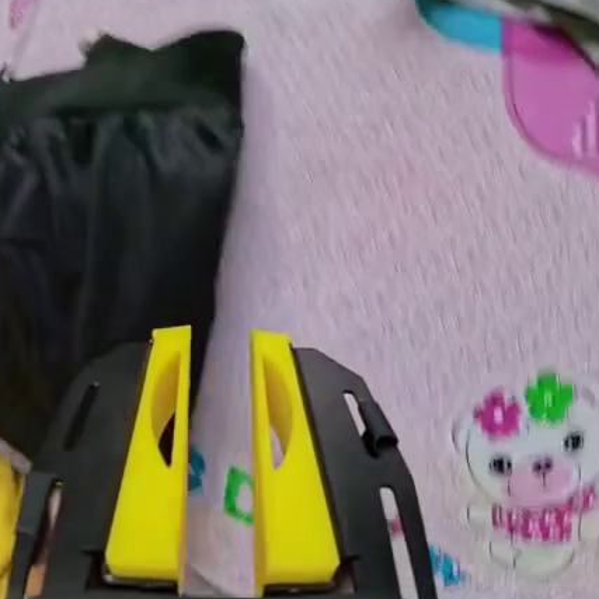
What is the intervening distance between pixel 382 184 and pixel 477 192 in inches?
2.15

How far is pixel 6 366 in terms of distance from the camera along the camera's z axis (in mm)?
253

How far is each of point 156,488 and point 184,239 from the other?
169 mm

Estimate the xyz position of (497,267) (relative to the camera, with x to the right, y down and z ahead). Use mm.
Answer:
(111, -19, 208)

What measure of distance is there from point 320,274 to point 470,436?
0.429 ft

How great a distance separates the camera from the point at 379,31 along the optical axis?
0.216 meters

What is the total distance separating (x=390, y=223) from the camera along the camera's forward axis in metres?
0.224

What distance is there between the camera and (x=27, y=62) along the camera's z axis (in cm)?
30.1

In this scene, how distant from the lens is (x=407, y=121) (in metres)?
0.217

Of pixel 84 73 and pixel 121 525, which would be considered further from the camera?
pixel 84 73

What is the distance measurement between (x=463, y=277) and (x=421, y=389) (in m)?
0.067

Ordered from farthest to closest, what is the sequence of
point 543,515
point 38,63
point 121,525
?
point 38,63
point 543,515
point 121,525

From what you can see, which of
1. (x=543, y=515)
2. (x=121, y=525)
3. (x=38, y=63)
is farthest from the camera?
(x=38, y=63)

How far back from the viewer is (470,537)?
0.690ft

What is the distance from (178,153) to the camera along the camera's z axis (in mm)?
212

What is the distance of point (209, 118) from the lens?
8.61 inches

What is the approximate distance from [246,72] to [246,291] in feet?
0.488

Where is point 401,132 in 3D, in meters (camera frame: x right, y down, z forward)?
(0.062, -0.097, 0.218)

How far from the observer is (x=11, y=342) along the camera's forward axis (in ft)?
0.811

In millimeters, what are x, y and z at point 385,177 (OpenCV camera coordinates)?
(51, -70, 223)

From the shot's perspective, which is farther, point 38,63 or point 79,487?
point 38,63

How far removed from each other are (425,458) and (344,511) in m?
0.176

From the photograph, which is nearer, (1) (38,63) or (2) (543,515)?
(2) (543,515)
